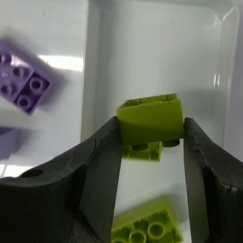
Q1. fingers to the white tray at (230, 28) how far
Use a full sentence.
A1. From the end effector fingertips to the white tray at (230, 28) it is 0.092 meters.

Q2. The purple brick at (7, 72) sits on which side of the fingers, left or right? Use a full sentence.
A2. For alignment with the purple brick at (7, 72), the direction of travel is left.

Q3. Would the gripper still be short of the purple brick at (7, 72) after advancing 0.08 meters in the direction it points? True or false?
A3. False

Q4. Please report the distance between the fingertips and the lime green brick at (151, 111). Use a full sentence.
A4. Right now, the lime green brick at (151, 111) is 0.020 meters from the gripper tips.

